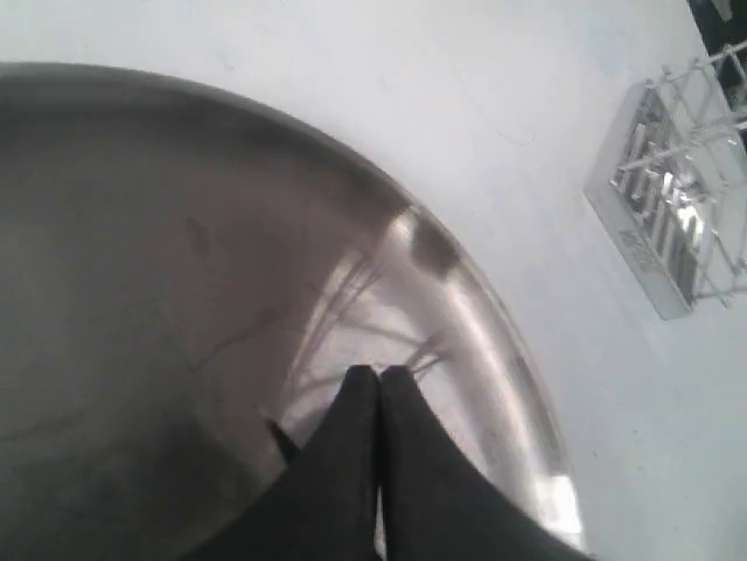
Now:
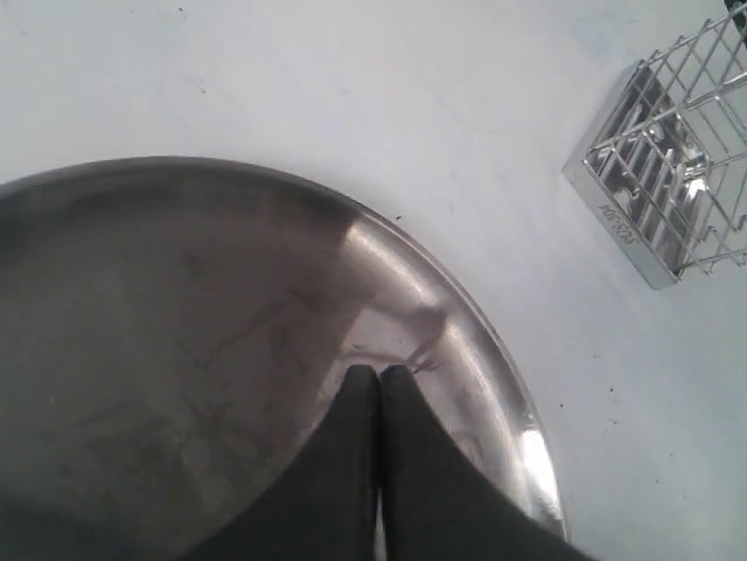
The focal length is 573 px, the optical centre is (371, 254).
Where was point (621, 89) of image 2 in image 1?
[633, 109]
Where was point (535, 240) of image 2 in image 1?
[563, 264]
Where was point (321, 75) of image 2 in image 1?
[356, 60]
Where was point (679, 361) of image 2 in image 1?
[688, 398]
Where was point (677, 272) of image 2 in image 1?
[690, 304]
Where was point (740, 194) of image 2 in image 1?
[726, 224]
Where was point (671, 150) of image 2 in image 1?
[669, 173]
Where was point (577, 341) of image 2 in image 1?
[603, 378]
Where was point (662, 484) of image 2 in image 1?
[680, 533]
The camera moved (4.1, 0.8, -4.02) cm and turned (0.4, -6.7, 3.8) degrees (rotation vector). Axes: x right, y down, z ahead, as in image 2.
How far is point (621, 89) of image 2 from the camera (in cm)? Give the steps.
Same point in image 1: (633, 109)
Lens distortion: small
Corrected for the turn = (633, 109) rotated by (-0.4, 6.7, -3.8) degrees = (707, 84)
Parallax in x = 707 - 621 = 86 px
Pixels from centre = 707 - 371 = 336 px
Depth = (focal length * move right - pixels from centre * move ahead) / parallax = (573 * 4.1 - 336 * (-4.02)) / 86 = (2349.3 - (-1350.72)) / 86 = 3700.02 / 86 = 43.0 cm
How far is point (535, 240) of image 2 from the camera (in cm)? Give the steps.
Same point in image 1: (563, 264)
Lens distortion: small
Corrected for the turn = (563, 264) rotated by (-0.4, 6.7, -3.8) degrees = (641, 253)
Parallax in x = 641 - 535 = 106 px
Pixels from centre = 641 - 371 = 270 px
Depth = (focal length * move right - pixels from centre * move ahead) / parallax = (573 * 4.1 - 270 * (-4.02)) / 106 = (2349.3 - (-1085.4)) / 106 = 3434.7 / 106 = 32.4 cm
